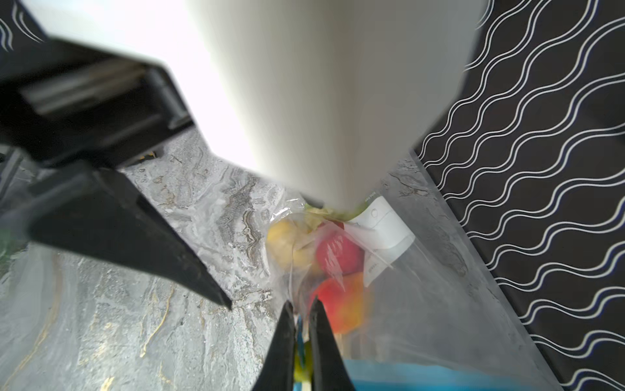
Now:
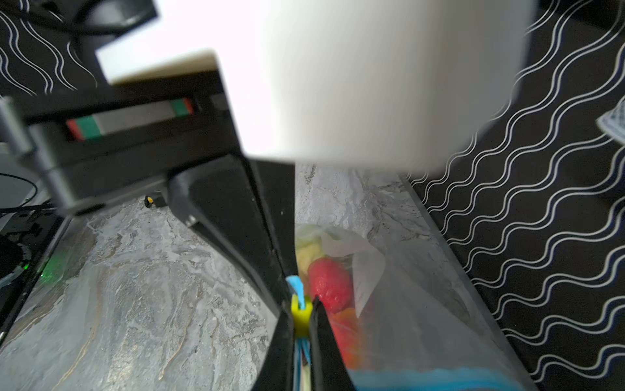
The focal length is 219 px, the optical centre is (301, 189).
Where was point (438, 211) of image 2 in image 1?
[435, 166]
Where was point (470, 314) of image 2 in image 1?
[468, 266]
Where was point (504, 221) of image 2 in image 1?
[508, 172]
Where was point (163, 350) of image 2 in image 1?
[143, 325]
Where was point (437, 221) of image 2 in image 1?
[433, 176]
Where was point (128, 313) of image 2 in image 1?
[96, 288]
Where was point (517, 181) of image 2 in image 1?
[529, 126]
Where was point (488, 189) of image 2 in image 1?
[495, 137]
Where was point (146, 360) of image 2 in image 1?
[123, 338]
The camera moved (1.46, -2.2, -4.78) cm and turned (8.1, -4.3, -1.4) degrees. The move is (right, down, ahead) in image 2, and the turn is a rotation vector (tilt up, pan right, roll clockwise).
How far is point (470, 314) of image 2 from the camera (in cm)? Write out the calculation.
Match in image 1: (468, 266)
Lens distortion: small, but non-square pixels can throw off triangulation
Depth ≈ 37.5 cm
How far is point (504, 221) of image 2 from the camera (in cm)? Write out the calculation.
Match in image 1: (508, 172)
Lens distortion: small
With the camera's turn undone = (508, 172) rotated by (-8.1, 4.3, 1.4) degrees = (542, 209)
Disparity in x = 542 − 504 = 38 px
Pixels from centre = 542 − 301 = 241 px
Depth = (focal length × move right − pixels from centre × move ahead) / disparity = (219 × 1.46 − 241 × (-4.78)) / 38 = (319.74 − (-1151.98)) / 38 = 1471.72 / 38 = 38.7 cm
